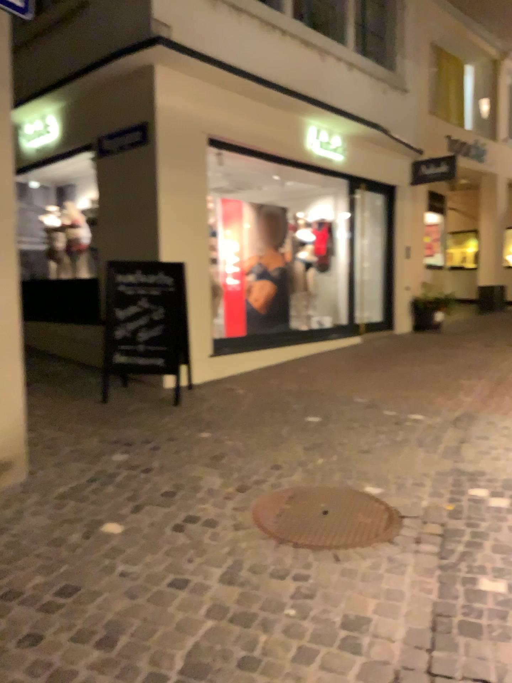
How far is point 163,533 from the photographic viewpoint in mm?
2668

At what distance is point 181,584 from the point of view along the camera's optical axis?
2258 millimetres

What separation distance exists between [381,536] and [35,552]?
1.55 metres

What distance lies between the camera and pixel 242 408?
15.5 ft

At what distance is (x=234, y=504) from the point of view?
300 centimetres

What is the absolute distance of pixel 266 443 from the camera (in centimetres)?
393

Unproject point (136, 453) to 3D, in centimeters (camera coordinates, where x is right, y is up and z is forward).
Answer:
(-76, -77, 370)

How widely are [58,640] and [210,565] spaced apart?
0.67m

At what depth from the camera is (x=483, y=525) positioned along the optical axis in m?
2.69

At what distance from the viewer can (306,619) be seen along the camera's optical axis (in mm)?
2031

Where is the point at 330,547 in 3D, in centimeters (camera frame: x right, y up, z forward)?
(34, -95, 256)

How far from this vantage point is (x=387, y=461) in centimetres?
359

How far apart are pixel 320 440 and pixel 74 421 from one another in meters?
1.84

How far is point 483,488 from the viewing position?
10.2 ft

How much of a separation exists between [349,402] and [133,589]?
299 cm

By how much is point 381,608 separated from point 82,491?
175 centimetres

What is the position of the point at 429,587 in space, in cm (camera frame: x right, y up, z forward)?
(67, -98, 222)
